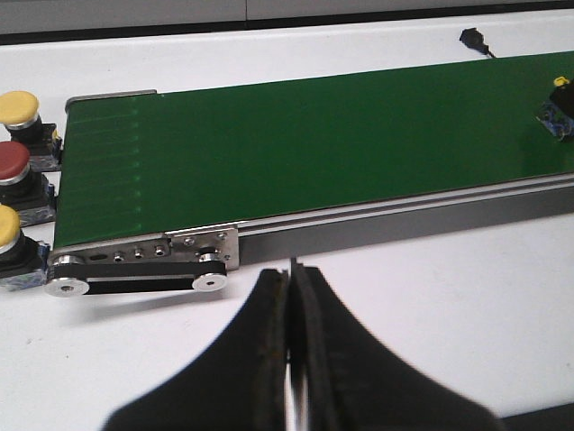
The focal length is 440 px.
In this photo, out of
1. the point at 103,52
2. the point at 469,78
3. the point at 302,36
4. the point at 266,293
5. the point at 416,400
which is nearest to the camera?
the point at 416,400

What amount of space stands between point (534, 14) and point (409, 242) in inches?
17.47

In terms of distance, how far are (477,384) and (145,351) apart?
0.832ft

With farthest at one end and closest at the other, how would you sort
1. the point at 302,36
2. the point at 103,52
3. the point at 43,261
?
the point at 302,36 > the point at 103,52 > the point at 43,261

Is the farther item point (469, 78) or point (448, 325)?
point (469, 78)

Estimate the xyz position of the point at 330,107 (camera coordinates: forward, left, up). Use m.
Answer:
(0.400, -0.040, 0.098)

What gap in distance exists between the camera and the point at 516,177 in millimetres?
365

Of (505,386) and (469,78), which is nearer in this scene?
(505,386)

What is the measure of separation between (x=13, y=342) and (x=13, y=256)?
0.222 feet

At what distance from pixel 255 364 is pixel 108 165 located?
318mm

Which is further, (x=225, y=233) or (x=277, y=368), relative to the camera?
(x=225, y=233)

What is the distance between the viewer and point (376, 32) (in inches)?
22.80

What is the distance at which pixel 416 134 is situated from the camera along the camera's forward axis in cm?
38.6

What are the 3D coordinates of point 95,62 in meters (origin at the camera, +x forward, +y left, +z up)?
(0.520, 0.226, 0.181)

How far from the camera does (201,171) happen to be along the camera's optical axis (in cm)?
35.4

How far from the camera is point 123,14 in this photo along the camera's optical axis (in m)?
0.535

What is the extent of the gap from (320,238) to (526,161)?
187mm

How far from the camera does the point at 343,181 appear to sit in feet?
1.164

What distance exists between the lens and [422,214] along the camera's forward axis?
0.417 m

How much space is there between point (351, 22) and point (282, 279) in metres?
0.557

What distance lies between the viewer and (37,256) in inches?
13.89

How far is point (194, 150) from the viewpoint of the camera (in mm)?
366

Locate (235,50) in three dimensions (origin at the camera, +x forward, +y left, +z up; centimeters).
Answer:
(54.5, 6.4, 20.5)
